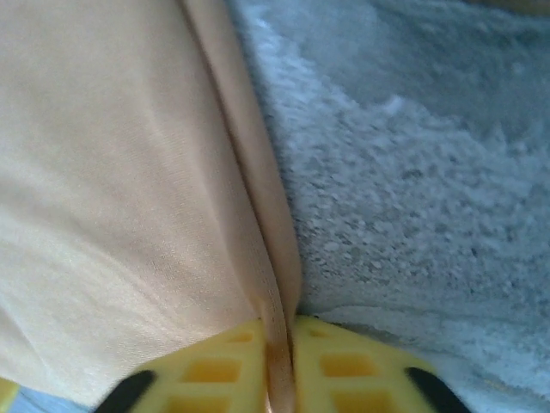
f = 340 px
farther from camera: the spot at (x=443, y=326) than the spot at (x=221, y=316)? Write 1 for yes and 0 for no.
0
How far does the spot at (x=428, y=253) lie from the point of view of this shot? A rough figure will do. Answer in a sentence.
The picture puts the spot at (x=428, y=253) at a depth of 67mm.
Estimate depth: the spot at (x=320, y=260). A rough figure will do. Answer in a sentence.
Relative to the camera, the spot at (x=320, y=260) sits at a depth of 78mm.
